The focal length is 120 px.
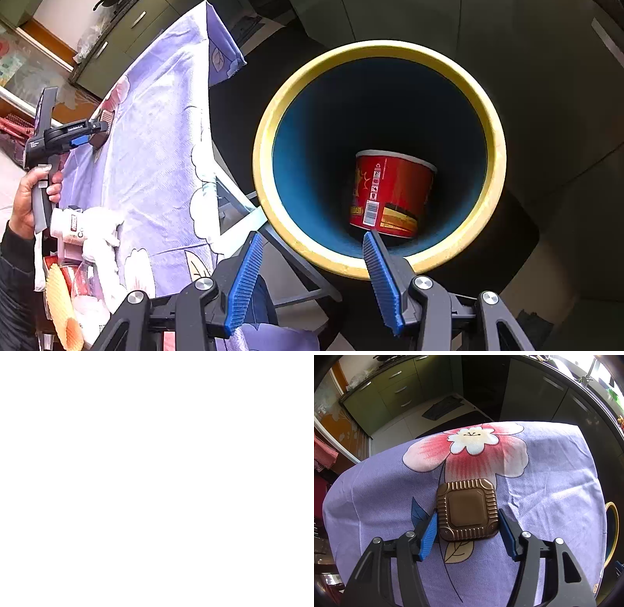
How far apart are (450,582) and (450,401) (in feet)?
5.437

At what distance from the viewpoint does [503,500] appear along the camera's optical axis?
0.137m

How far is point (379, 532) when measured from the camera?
124 mm

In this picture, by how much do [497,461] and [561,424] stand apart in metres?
0.171

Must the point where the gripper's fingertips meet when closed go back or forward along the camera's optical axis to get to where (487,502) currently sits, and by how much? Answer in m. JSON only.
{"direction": "back", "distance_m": 0.021}

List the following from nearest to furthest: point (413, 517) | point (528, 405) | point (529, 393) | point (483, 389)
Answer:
point (413, 517) → point (529, 393) → point (528, 405) → point (483, 389)

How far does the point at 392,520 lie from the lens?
130 mm

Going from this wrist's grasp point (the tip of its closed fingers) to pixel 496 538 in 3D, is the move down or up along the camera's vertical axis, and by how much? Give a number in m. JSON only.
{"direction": "down", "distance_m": 0.030}

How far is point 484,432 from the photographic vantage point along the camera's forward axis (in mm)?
145

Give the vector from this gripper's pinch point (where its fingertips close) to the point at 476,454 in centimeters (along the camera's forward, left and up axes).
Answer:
(0.4, -1.0, 6.7)

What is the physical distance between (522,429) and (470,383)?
119.3 cm

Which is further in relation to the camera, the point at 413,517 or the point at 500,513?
the point at 413,517

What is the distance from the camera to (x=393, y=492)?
0.134 meters

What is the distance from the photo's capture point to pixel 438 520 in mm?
110

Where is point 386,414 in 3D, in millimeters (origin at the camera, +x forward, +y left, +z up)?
(1013, 971, 814)

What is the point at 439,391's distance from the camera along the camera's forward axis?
1167mm

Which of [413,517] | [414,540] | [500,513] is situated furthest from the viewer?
[413,517]

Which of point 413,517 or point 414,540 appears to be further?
point 413,517

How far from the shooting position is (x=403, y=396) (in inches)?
37.85

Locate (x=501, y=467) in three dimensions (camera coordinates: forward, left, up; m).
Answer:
(0.143, -0.041, 0.018)

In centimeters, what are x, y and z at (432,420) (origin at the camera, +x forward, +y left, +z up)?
(117.0, 39.8, 69.0)

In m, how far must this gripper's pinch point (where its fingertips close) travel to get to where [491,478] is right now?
0.051

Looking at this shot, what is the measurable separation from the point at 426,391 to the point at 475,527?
5.174 ft

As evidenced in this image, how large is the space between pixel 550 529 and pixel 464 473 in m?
0.136

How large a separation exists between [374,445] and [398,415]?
479mm

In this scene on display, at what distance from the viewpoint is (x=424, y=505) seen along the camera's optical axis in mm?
137

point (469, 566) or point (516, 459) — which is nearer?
point (469, 566)
